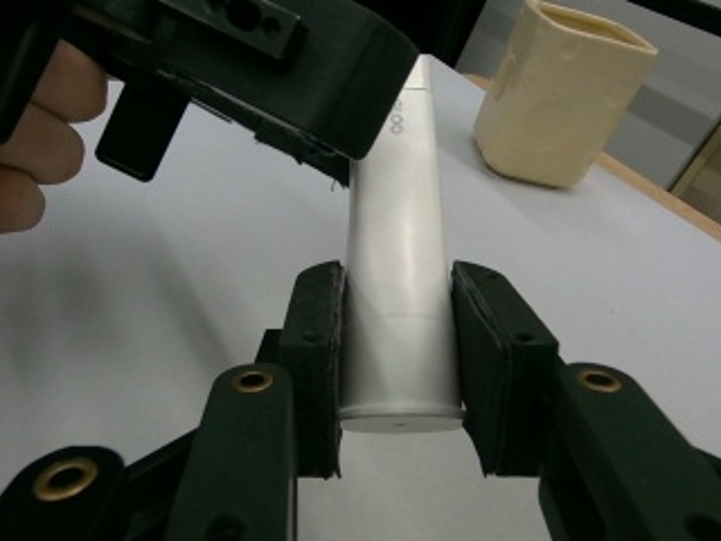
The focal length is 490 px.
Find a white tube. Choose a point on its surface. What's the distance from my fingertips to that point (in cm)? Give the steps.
Where the fingertips would meet: at (393, 307), depth ≈ 11.2 cm
White tube: at (399, 377), depth ≈ 7.7 cm
Forward = object depth - fingertip depth = 7.7 - 11.2 = -3.5 cm
Right of the fingertips ≈ -0.2 cm
Down from the fingertips ≈ 0.8 cm
Straight-line distance = √(forward² + right² + down²) = √((-3.5)² + (-0.2)² + 0.8²) = 3.6 cm
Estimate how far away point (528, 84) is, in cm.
32.5
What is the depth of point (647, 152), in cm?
134.3
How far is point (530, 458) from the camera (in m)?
0.07
